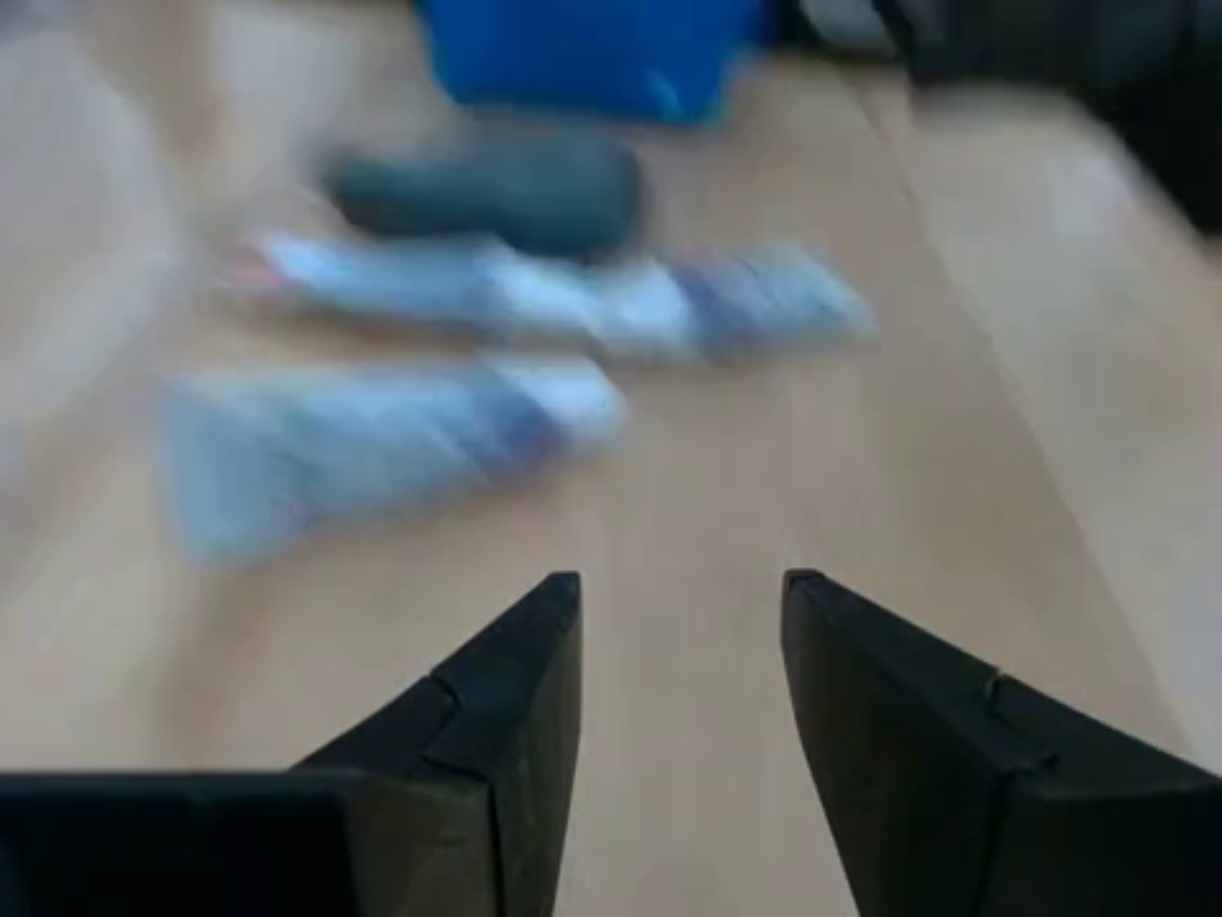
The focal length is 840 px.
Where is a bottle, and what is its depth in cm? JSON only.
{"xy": [495, 187], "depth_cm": 25.4}
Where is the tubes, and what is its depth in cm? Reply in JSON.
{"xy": [393, 419], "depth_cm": 17.3}
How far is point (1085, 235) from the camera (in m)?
0.362
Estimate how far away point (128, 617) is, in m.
0.157
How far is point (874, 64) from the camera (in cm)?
50.6
